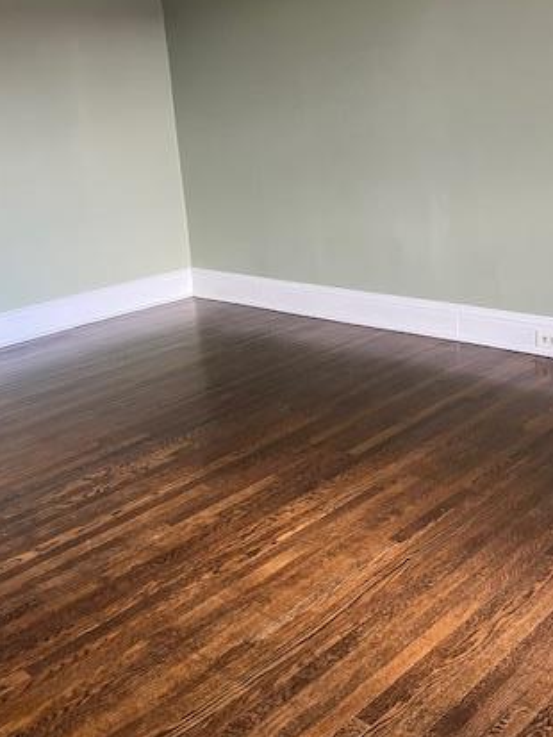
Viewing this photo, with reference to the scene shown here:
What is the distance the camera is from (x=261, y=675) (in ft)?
7.34

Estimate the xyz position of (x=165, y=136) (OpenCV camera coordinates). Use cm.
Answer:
(-77, -160, 604)

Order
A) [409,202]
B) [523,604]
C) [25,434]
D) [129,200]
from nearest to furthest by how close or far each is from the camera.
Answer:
[523,604], [25,434], [409,202], [129,200]

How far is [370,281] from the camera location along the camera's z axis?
512cm

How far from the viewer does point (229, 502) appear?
3157 mm

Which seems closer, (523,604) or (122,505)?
(523,604)

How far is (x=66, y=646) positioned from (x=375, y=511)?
1092 mm

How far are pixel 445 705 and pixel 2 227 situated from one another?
419cm

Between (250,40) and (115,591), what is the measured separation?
381 centimetres

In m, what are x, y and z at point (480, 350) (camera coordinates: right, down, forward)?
(1.06, -0.09, 4.57)

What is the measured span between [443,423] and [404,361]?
0.88m

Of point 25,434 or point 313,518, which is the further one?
point 25,434

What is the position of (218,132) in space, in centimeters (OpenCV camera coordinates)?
(-38, -156, 578)

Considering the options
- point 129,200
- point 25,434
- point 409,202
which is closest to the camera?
point 25,434

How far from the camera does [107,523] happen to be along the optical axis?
3.09 metres

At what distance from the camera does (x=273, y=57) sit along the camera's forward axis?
5261 mm

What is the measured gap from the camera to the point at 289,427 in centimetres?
379

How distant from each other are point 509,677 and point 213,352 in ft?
10.1

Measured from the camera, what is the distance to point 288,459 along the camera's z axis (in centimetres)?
347

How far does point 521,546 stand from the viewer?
8.85 feet

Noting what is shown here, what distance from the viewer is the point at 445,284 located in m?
4.74

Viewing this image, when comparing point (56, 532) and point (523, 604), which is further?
point (56, 532)

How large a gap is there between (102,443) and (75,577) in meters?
1.09
